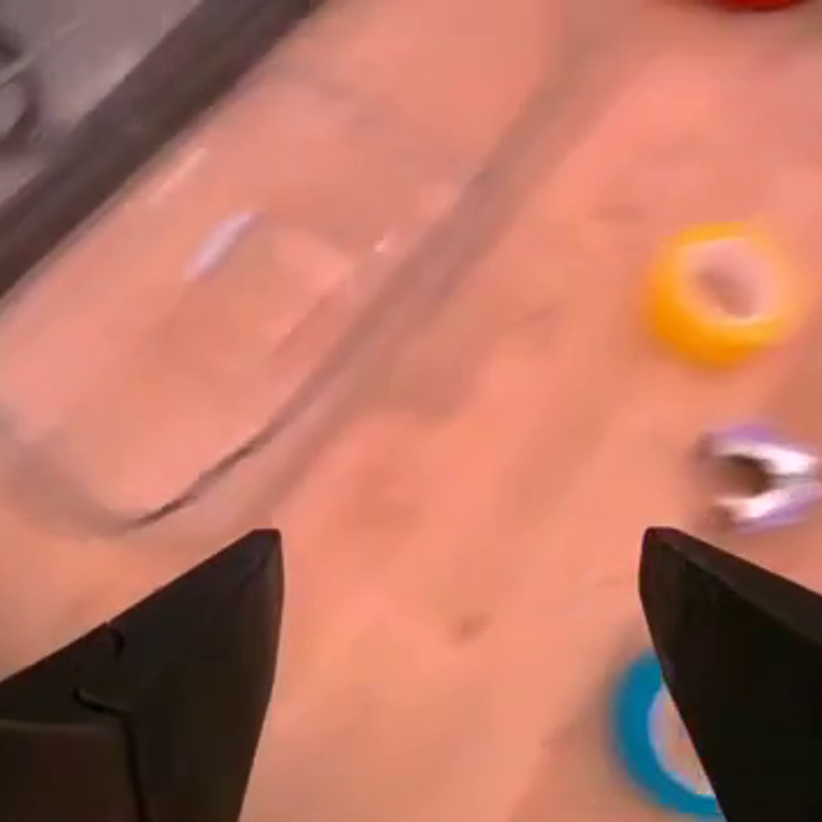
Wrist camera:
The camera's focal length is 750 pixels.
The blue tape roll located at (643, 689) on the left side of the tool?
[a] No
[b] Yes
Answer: [a] No
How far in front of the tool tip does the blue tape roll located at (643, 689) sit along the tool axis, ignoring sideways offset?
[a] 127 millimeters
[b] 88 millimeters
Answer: [a] 127 millimeters
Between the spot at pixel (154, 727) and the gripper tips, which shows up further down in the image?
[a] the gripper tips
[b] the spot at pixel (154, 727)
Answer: [b] the spot at pixel (154, 727)
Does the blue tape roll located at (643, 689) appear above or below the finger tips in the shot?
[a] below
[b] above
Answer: [a] below
